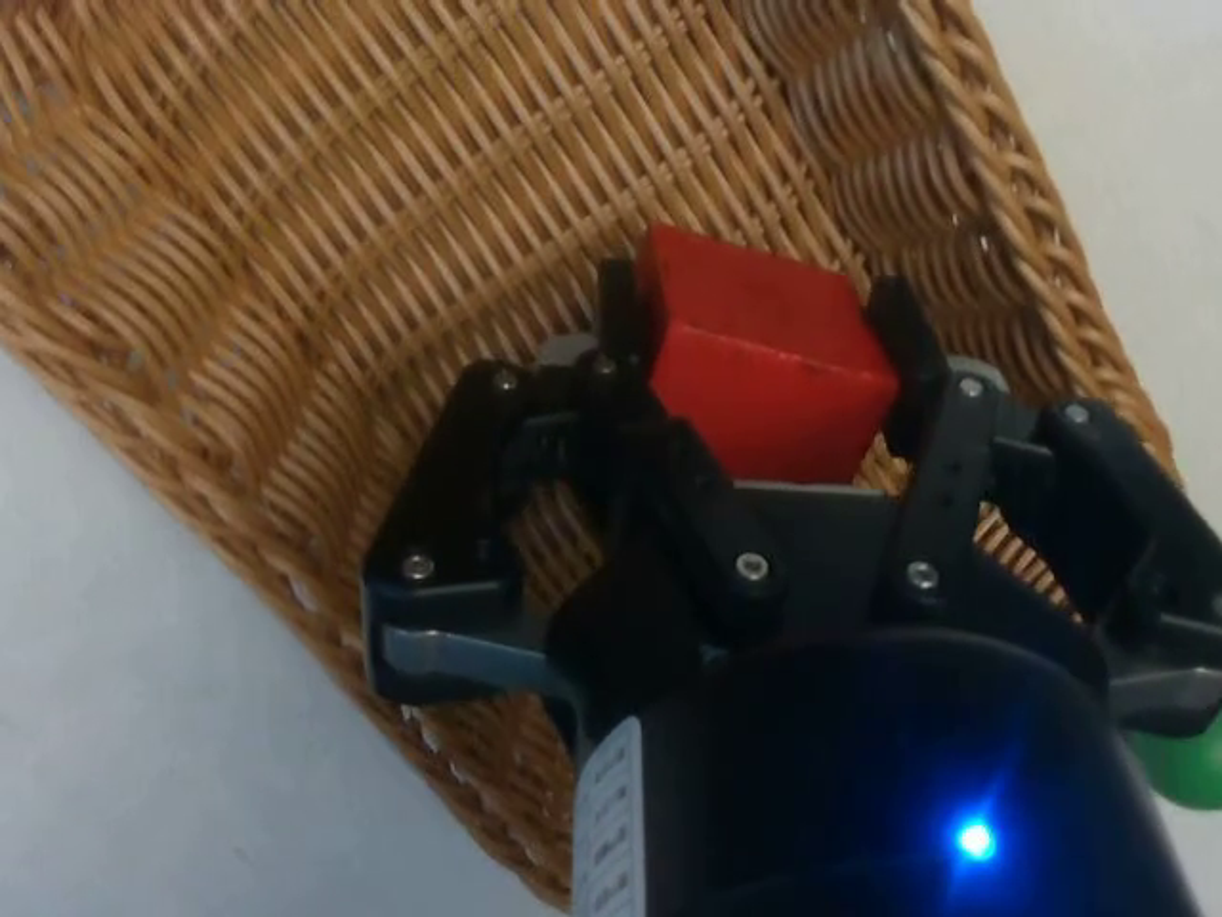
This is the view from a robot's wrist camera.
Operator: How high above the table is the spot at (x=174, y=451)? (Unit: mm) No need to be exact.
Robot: 62
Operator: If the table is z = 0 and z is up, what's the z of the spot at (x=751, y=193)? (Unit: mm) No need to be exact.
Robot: 15
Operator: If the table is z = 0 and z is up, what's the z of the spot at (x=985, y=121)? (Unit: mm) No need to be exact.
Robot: 64
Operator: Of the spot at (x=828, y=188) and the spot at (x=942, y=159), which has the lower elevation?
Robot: spot at (x=828, y=188)
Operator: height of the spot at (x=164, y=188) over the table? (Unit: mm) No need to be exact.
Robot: 20
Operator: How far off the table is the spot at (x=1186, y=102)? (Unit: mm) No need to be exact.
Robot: 0
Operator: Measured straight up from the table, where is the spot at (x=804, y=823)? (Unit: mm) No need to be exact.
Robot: 211
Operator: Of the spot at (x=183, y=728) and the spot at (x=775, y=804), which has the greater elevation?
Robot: spot at (x=775, y=804)
